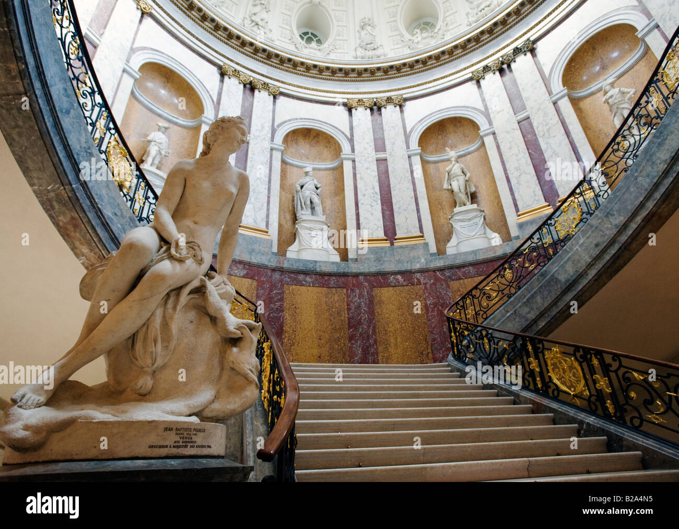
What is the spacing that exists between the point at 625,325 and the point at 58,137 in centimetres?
709

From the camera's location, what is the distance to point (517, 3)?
35.8ft

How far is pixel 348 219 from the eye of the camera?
10.3 m

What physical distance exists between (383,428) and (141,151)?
8.46m

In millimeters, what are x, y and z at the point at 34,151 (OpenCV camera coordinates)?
(-2672, -994, 3529)

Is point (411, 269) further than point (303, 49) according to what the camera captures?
No

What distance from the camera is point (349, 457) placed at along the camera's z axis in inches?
123

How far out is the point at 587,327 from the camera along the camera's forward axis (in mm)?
5617

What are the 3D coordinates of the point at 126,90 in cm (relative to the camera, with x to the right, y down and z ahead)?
(-468, -382, 882)

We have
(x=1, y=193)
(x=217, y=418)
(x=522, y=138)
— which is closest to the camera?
(x=217, y=418)

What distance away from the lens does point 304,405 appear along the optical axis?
4.22 m

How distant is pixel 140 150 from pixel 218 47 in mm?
4118

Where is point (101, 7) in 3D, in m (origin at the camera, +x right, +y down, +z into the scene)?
(-5.19, -5.60, 8.77)

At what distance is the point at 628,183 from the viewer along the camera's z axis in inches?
194

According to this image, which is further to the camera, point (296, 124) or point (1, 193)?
point (296, 124)

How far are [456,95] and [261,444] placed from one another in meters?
11.4

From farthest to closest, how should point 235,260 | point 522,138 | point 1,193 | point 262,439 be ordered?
1. point 522,138
2. point 235,260
3. point 1,193
4. point 262,439

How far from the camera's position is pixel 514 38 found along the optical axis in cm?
1104

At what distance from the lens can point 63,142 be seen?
144 inches

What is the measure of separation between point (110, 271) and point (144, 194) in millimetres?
3212

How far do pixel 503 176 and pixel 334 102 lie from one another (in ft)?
17.9

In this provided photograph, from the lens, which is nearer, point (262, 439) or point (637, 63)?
point (262, 439)

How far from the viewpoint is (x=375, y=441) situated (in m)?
3.49
